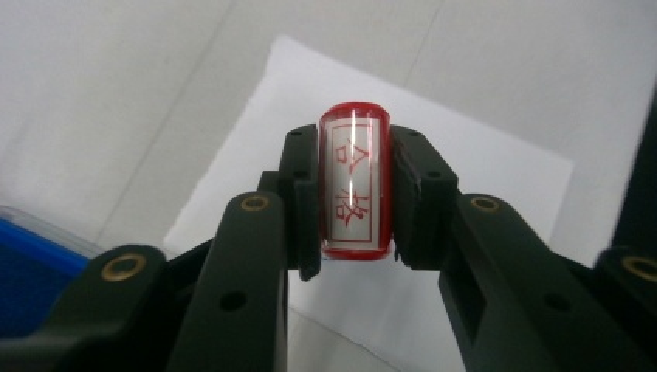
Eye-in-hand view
Does the gap between the lens and pixel (344,199) exceed 200 mm?
Answer: no
Could you estimate how far the red stamp near (355,182) is from the camera? A rough figure will do.
Answer: ~101 mm
Would pixel (51,285) be farther from the viewpoint than pixel (383,227)?
Answer: yes
What's the range from the camera to pixel (509,154)? A rough figure will do.
Answer: ~151 mm
How far back from the lens is pixel (482,338)? A rough figure will do.
Answer: ~65 mm
